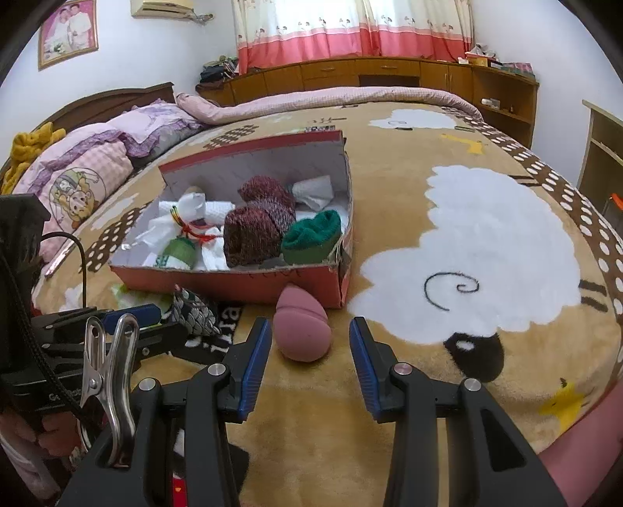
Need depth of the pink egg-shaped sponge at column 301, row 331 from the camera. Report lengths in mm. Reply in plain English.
About 143 mm.
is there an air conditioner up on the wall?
yes, part of one is visible near the top of the photo.
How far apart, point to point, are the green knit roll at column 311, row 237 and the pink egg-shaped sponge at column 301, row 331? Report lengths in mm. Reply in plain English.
It's about 66 mm.
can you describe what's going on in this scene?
a black gripper with blue-lined fingertips is reaching over a bed in a bedroom. an open box with rolled-up fabric items sits on the bedding, and a small pink rounded object lies just in front of it. wooden cabinets and a curtained window are in the background.
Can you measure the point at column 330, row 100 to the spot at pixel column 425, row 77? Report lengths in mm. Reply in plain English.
1478 mm
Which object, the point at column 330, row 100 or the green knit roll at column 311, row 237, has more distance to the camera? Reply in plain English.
Farther: the point at column 330, row 100
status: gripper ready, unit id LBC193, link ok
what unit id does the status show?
the unit id is LBC193.
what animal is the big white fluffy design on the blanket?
sheep
